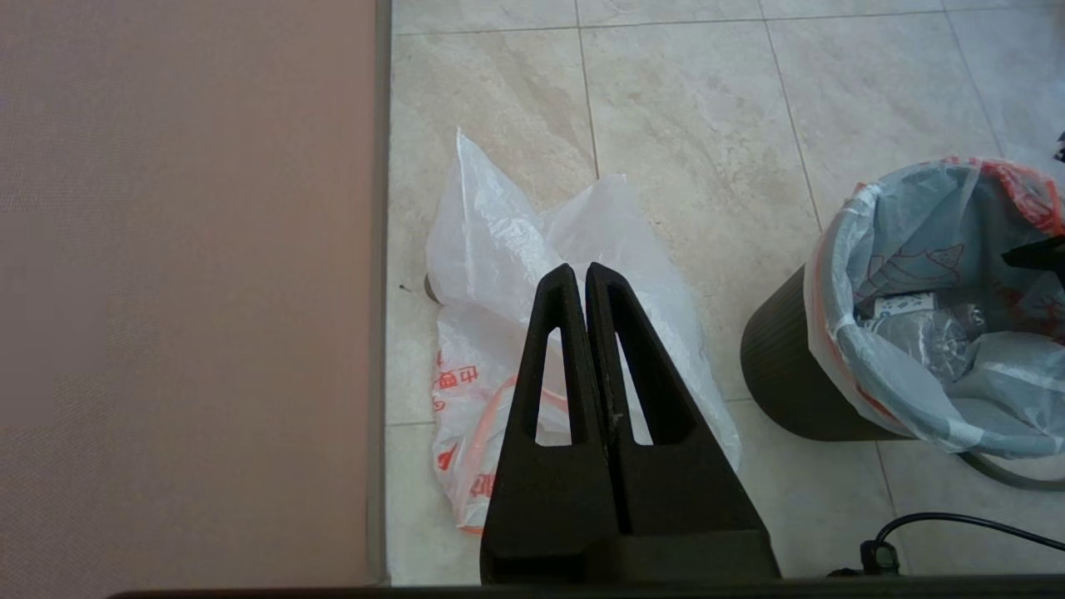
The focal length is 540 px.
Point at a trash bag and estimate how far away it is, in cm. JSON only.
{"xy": [922, 231], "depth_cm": 47.4}
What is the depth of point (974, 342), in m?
0.482
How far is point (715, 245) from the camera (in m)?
0.755
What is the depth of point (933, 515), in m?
0.646
